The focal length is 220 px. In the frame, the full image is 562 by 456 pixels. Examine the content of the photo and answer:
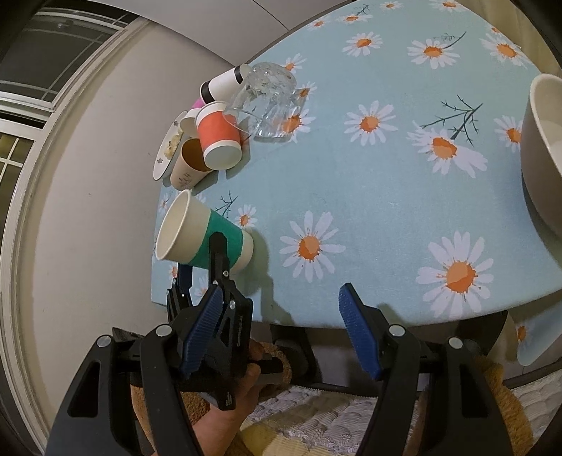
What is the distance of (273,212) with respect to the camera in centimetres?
24.3

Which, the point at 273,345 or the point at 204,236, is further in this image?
the point at 273,345

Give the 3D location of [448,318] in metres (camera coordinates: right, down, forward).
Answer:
(0.118, 0.062, 0.110)

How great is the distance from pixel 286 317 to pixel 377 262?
103mm

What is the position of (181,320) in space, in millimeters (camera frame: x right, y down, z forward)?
(-45, 41, 84)

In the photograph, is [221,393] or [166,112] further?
[166,112]

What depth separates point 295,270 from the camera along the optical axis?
0.207m

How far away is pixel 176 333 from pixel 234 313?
3.47 inches

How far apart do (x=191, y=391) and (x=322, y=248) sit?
0.173 m

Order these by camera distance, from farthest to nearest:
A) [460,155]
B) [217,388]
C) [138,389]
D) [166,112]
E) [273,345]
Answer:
[166,112] > [273,345] > [138,389] > [217,388] > [460,155]

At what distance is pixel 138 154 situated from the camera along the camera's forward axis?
758 millimetres

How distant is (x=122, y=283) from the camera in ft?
2.051

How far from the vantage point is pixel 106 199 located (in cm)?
62.7

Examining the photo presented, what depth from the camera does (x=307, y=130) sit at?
0.235 metres

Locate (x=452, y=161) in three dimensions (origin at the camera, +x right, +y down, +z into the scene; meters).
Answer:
(0.135, -0.053, 0.127)

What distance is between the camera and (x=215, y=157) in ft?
0.942

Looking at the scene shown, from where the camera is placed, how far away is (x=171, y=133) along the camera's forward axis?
0.567 meters

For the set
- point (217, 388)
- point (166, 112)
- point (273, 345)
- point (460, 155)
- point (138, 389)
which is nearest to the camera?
point (460, 155)

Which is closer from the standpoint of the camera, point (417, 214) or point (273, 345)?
point (417, 214)

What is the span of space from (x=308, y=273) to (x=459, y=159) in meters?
0.167

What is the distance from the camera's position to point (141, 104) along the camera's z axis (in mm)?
775

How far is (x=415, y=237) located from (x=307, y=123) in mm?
176

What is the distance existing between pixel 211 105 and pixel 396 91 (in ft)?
0.851
